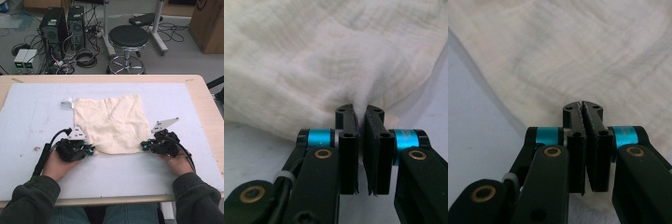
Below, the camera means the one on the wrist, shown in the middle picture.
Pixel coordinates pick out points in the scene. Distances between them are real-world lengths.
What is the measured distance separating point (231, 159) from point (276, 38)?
78 millimetres

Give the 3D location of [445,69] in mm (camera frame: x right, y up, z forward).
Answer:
(84, 33, 153)

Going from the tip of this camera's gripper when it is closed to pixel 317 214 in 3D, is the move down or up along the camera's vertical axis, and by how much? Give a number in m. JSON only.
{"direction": "down", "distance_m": 0.018}

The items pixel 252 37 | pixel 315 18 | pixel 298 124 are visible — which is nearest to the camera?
pixel 298 124

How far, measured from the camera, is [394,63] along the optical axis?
0.121 m

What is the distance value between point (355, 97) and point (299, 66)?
0.134 feet

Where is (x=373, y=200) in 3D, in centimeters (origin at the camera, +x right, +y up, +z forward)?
(2.0, -4.5, 10.4)

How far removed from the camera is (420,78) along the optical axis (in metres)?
0.132

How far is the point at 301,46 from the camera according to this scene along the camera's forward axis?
13.7 centimetres

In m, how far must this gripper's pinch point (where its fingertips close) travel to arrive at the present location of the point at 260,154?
0.057

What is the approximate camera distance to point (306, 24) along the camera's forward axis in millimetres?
144

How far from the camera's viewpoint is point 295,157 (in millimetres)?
77

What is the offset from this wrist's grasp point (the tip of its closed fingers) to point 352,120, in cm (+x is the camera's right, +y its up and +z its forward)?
(-0.4, 0.2, -2.4)

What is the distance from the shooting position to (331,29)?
150 millimetres

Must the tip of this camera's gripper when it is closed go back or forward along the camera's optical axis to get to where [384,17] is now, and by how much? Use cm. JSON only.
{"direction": "forward", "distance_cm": 4.9}

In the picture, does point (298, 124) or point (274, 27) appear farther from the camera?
point (274, 27)

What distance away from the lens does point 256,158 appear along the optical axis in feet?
0.371

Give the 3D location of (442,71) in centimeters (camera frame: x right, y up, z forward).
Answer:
(8.1, 3.1, 15.2)

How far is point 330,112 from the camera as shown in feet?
0.348

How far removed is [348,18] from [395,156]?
0.400ft

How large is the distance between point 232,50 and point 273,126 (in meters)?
0.049

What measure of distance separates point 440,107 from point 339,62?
0.075m

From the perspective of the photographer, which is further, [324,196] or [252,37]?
[252,37]

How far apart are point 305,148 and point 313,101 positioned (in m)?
0.032

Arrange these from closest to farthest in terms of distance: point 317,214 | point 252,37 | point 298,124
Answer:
point 317,214
point 298,124
point 252,37

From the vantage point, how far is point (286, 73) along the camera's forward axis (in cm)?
11.4
